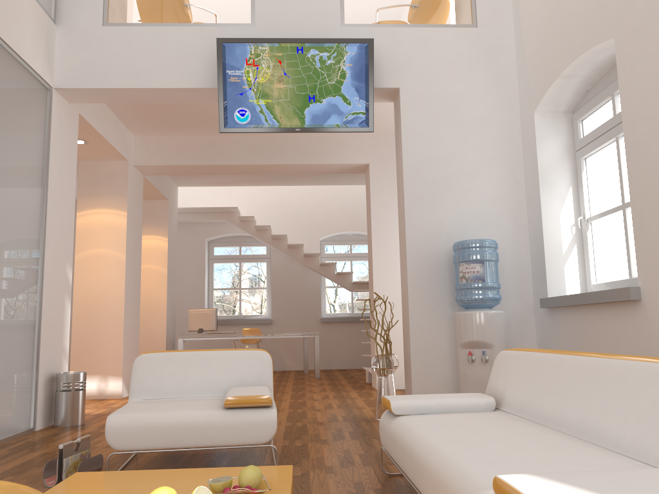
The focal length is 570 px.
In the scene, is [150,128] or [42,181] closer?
[42,181]

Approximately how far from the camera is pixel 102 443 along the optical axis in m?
4.12

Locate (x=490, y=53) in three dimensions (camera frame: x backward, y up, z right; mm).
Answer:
(-5395, 1828, 1518)

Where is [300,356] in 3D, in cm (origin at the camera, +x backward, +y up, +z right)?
(-1120, -214, -56)

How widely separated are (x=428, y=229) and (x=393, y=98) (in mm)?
1380

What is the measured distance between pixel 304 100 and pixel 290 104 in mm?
127

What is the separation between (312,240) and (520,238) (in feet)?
22.0

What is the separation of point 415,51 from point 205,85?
1.98 meters

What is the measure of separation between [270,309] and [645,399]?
10127 mm

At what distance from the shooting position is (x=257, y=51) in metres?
5.04

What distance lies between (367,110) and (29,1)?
2.96 metres

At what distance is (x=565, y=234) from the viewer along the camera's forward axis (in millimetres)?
4858

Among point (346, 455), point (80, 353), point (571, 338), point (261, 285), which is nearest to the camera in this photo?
point (346, 455)

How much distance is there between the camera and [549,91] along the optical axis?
4.73m

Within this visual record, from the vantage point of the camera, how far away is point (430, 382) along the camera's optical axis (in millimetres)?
4929

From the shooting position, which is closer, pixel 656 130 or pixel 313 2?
pixel 656 130

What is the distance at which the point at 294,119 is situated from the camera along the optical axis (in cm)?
512

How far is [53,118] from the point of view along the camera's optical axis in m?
5.15

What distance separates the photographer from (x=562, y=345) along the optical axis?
452 centimetres

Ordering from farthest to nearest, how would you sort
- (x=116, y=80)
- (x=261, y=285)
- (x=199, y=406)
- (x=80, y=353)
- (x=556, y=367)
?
(x=261, y=285)
(x=80, y=353)
(x=116, y=80)
(x=199, y=406)
(x=556, y=367)

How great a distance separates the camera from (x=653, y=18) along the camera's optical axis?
10.8ft

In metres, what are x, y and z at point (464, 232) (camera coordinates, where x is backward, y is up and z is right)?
(-5.13, 0.13, 1.21)

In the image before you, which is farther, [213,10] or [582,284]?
[213,10]
